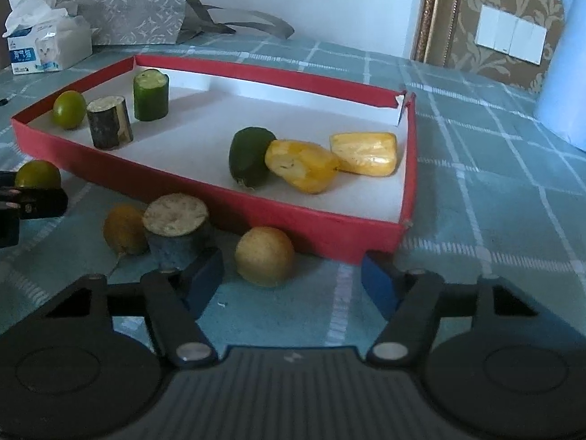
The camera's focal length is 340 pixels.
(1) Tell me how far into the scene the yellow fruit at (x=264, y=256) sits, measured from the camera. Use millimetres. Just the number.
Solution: 148
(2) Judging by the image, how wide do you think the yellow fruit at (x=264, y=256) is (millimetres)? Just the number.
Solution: 29
